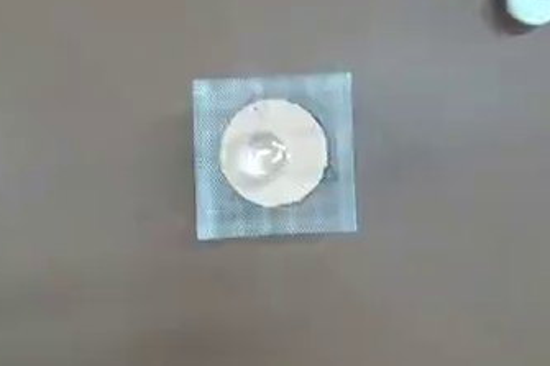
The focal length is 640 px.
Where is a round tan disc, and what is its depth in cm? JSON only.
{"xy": [273, 145], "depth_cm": 49.5}
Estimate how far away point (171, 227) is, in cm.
63.2
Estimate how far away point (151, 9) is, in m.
0.625
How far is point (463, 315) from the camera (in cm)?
62.3
